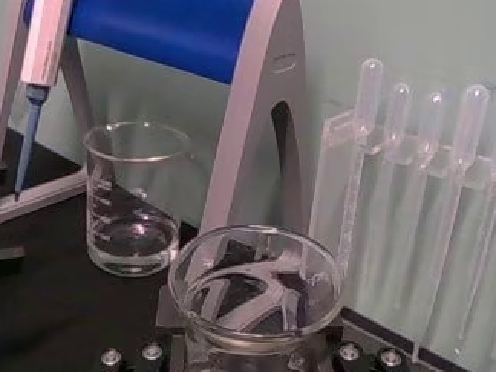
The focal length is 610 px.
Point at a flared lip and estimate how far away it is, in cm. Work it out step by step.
Location: (176, 133)
Edge pixels: (83, 142), (189, 142)
Apparent size = 189 − 83 = 106 px
Physical size ≈ 9.3 cm
Distance = focal length × physical size / apparent size = 610 × 9.3 / 106 = 53.5 cm
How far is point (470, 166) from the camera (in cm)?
36.7
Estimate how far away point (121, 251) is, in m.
0.529
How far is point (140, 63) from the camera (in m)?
0.637
